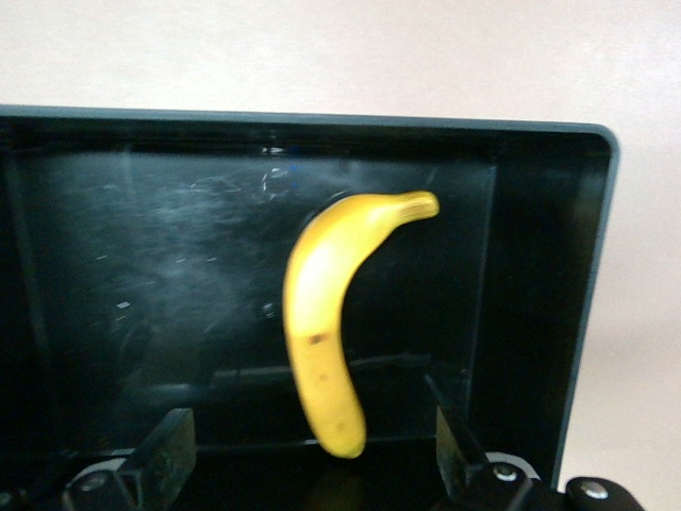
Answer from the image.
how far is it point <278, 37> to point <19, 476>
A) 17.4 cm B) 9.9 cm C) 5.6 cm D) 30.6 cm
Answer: D)
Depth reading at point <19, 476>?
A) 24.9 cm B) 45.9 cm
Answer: A)
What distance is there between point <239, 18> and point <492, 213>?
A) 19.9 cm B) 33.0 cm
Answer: A)
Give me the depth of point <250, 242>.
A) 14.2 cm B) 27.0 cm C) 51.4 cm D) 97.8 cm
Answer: B)
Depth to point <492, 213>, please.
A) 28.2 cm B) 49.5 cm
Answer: A)
